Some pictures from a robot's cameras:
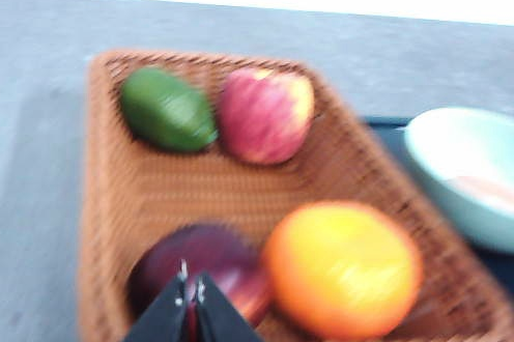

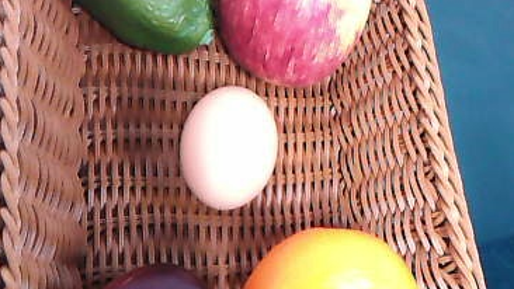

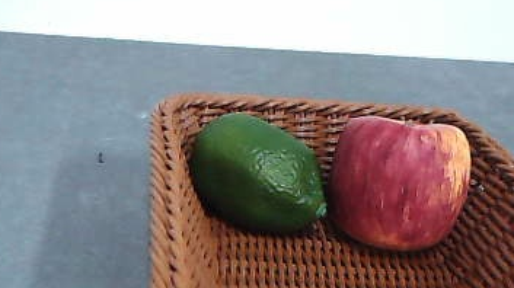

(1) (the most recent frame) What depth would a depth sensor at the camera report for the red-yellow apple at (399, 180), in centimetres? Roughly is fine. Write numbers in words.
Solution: thirty-three centimetres
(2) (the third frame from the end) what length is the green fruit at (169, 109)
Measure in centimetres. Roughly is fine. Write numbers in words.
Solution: eight centimetres
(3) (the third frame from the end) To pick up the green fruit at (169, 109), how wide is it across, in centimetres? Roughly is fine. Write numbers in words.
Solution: six centimetres
